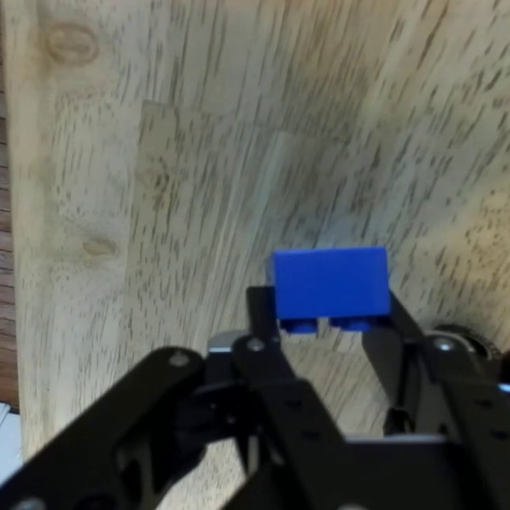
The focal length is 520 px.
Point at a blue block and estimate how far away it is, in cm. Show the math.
Position in the image: (329, 280)
Edge pixels: (275, 292), (388, 288)
Apparent span = √((388 − 275)² + (292 − 288)²) = 113 px
Real span ≈ 3.2 cm
Depth = focal length × real span / apparent span = 520 × 3.2 / 113 = 14.7 cm
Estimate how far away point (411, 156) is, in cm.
16.0
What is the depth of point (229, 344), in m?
0.139
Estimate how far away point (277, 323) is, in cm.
14.2
